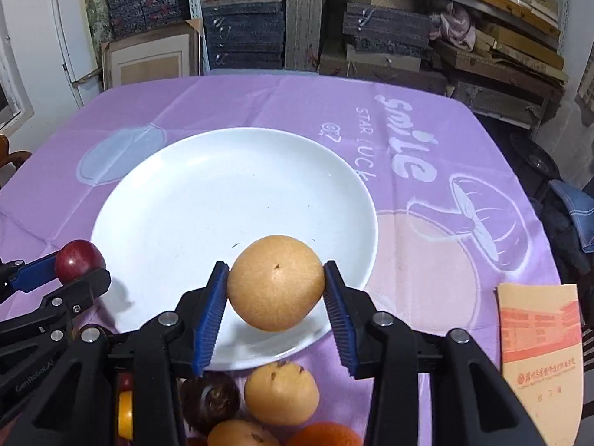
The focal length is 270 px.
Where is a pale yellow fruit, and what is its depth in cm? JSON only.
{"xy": [277, 278], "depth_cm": 10.3}
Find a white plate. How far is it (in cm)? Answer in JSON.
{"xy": [207, 196], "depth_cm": 27.7}
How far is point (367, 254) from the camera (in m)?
0.19
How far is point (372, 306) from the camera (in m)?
0.08
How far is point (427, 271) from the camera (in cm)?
21.1
